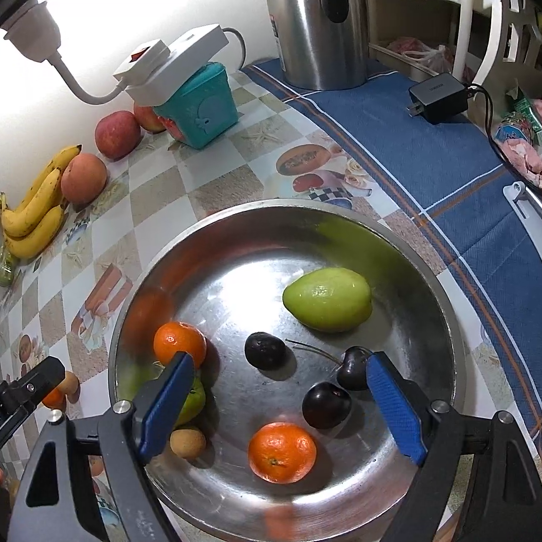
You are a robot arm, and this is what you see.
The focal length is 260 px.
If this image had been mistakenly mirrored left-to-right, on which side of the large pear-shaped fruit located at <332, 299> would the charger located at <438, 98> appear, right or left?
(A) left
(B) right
A
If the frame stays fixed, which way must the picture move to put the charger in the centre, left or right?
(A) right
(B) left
B
